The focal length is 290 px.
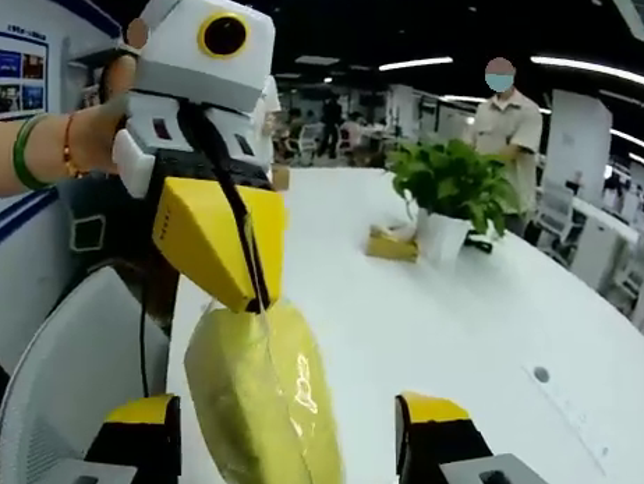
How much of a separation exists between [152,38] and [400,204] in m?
1.200

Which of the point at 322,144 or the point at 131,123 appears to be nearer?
the point at 131,123

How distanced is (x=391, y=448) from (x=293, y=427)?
11.68 inches

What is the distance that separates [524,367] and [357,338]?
324mm

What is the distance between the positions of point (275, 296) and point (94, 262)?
7.409 feet

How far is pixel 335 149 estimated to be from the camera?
5.519 m

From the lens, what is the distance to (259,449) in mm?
73

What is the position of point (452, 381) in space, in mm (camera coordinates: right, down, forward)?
(208, 207, 388)

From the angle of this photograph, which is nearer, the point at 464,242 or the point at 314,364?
the point at 314,364

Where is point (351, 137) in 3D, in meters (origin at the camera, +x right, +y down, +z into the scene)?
(0.606, -2.013, 5.426)

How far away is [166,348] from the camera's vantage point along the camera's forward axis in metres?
0.412

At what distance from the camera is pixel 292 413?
81mm

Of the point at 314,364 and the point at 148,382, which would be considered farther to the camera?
the point at 148,382

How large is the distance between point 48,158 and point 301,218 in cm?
83.7

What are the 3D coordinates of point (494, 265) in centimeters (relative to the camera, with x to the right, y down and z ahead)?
(51.0, 5.7, 76.3)

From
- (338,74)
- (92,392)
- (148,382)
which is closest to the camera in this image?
(92,392)

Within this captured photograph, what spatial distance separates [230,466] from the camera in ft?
0.271

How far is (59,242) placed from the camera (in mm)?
1490

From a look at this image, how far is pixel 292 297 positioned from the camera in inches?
22.36

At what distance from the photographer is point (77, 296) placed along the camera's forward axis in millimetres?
274

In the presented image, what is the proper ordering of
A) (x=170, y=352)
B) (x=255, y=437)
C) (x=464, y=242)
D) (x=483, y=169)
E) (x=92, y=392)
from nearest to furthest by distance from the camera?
(x=255, y=437) → (x=92, y=392) → (x=170, y=352) → (x=483, y=169) → (x=464, y=242)

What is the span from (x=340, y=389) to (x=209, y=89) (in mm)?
380

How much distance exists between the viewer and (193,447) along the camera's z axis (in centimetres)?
26.2
